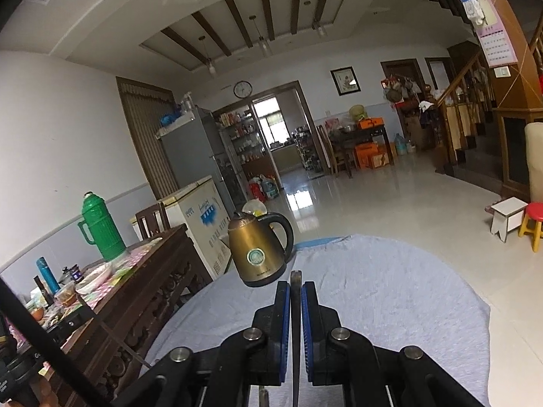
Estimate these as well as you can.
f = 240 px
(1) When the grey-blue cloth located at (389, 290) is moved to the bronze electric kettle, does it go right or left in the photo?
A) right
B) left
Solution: B
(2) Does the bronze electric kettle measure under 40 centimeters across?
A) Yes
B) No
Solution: A
